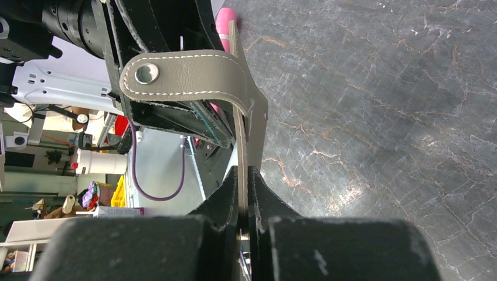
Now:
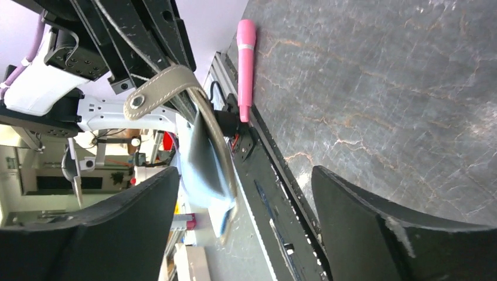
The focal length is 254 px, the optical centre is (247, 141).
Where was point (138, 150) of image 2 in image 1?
[84, 130]
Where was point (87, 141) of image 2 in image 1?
[20, 113]
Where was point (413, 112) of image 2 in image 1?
[396, 133]
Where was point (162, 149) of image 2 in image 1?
[112, 132]
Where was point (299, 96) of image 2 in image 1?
[277, 98]
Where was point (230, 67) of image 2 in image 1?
hidden
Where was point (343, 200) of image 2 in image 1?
on the gripper
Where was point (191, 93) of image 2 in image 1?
moved
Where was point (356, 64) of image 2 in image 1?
[342, 75]
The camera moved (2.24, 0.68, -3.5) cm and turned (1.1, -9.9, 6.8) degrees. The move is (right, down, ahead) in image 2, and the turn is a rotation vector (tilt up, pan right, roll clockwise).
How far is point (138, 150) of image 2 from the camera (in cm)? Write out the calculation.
Match in image 1: (84, 130)
Lens distortion: small
Corrected for the turn = (84, 130) rotated by (-1.1, 9.9, -6.8) degrees = (140, 151)
Parallax in x = 140 − 138 = 2 px, too small to triangulate
Depth by eye ≈ 152.3 cm
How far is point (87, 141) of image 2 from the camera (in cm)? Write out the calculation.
Match in image 1: (20, 113)
Lens distortion: small
Corrected for the turn = (20, 113) rotated by (-1.1, 9.9, -6.8) degrees = (88, 142)
Parallax in x = 88 − 87 = 1 px, too small to triangulate
Depth by eye ≈ 86.3 cm
